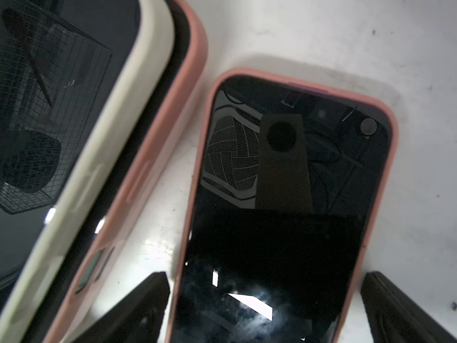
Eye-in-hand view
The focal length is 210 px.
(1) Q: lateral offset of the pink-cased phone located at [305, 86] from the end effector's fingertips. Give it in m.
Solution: 0.017 metres right.
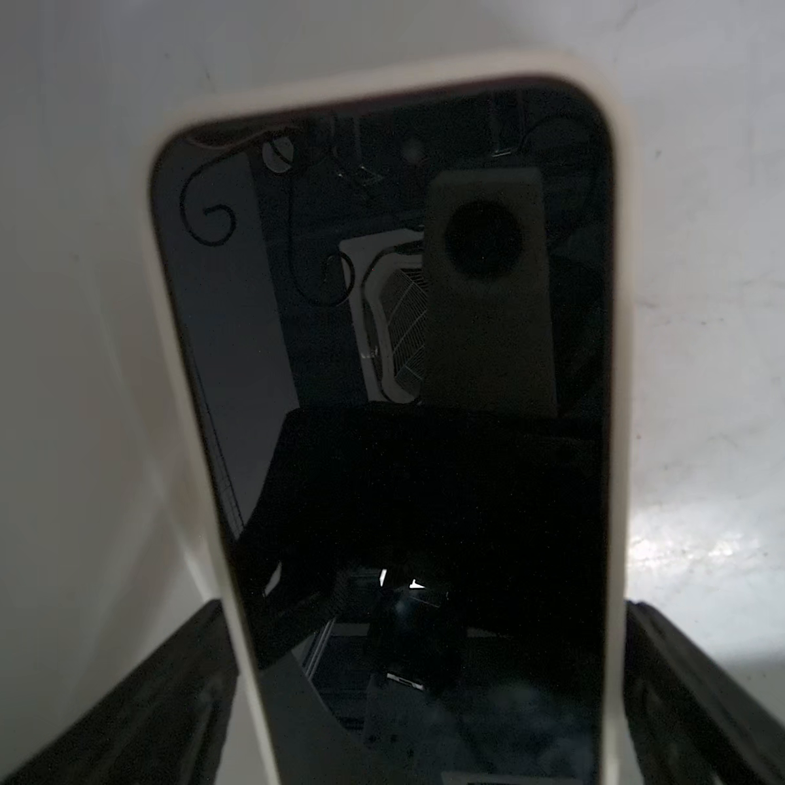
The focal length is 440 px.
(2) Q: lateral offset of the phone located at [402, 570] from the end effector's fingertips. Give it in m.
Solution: 0.006 metres left.
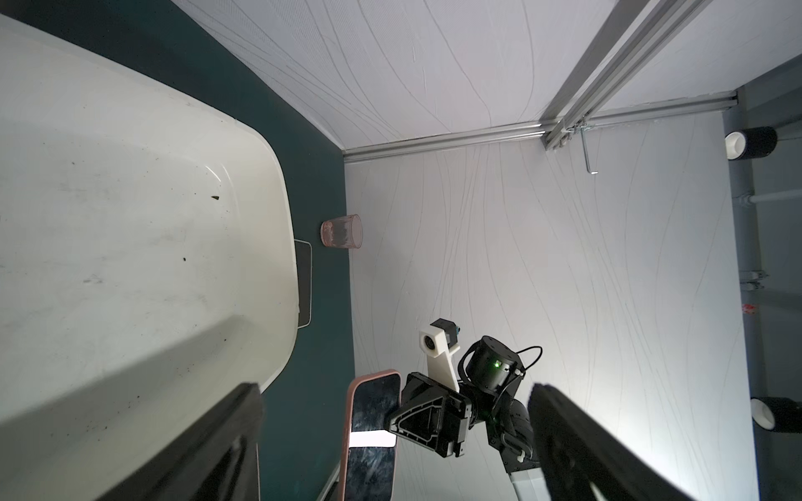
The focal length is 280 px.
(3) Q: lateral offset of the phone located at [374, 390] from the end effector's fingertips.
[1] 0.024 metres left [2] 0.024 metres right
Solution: 1
